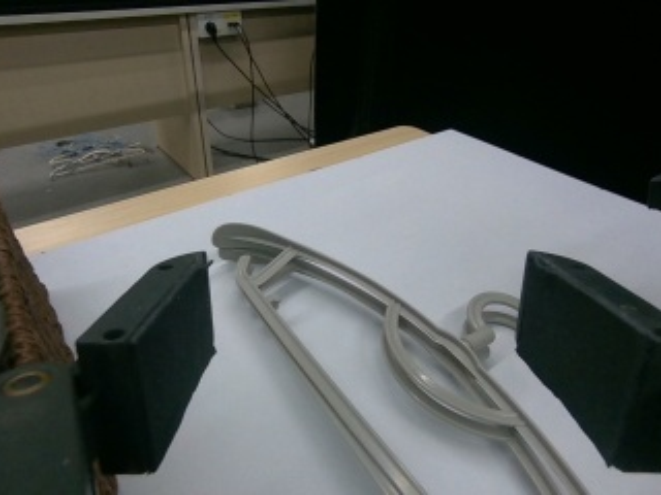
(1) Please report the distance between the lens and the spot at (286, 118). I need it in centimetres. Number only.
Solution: 233.8
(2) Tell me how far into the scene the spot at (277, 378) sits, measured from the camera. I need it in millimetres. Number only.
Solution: 313
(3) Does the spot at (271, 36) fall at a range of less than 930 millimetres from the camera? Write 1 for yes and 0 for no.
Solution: 0
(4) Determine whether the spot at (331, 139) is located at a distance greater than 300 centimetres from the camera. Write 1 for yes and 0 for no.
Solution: 0
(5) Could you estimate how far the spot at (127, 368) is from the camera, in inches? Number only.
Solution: 2.6
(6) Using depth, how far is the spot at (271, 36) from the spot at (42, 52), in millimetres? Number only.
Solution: 871
